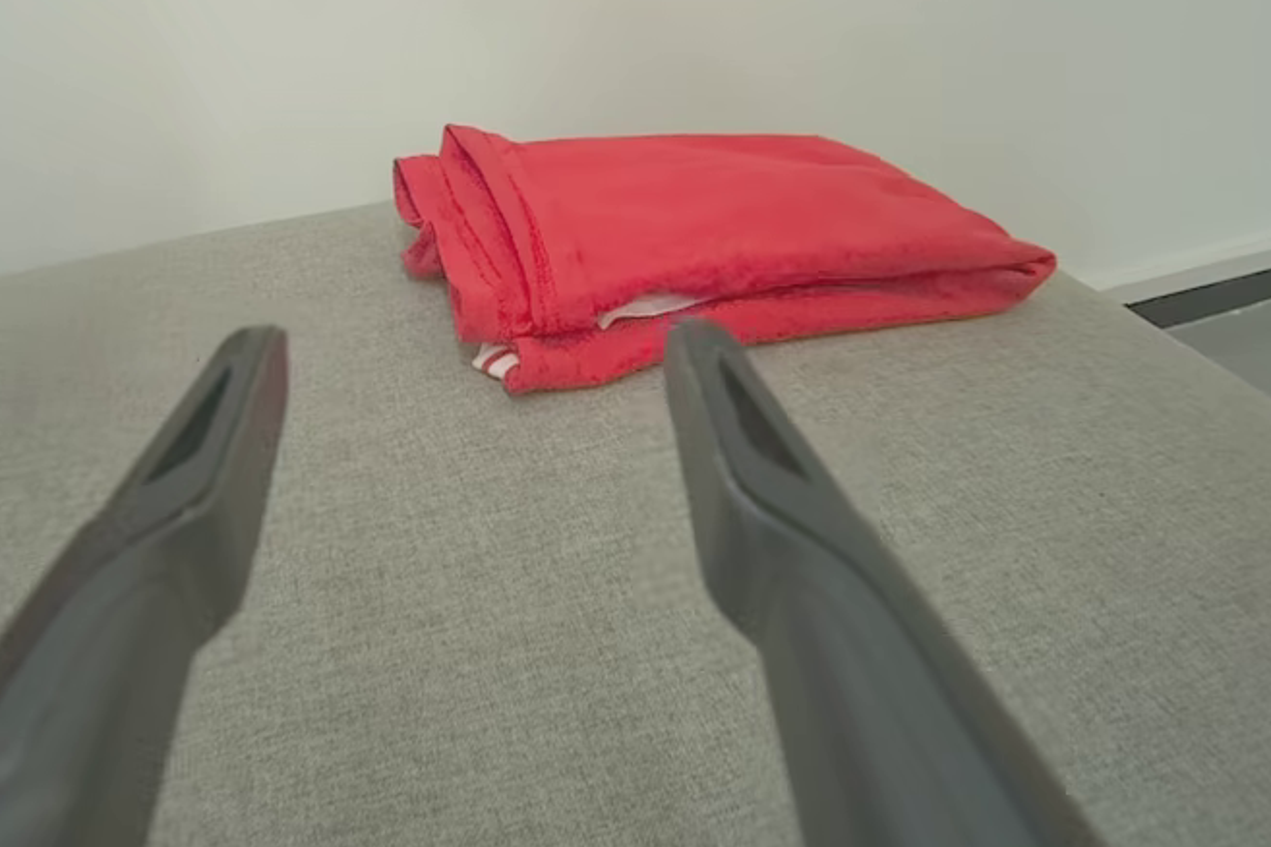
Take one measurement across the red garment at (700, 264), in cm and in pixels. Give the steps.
Real size: about 23.9 cm
Endpoints: (404, 256), (1050, 275)
Size in the image = sqrt((1050 - 404)^2 + (275 - 256)^2) = 646 px
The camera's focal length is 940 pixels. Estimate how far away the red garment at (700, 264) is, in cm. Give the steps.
Depth = focal length * real size / size in the image = 940 * 23.9 / 646 = 34.8 cm
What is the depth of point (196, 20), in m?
0.569
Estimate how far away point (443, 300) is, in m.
0.366
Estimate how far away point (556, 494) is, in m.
0.267
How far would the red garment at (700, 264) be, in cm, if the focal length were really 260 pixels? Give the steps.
Depth = focal length * real size / size in the image = 260 * 23.9 / 646 = 9.6 cm
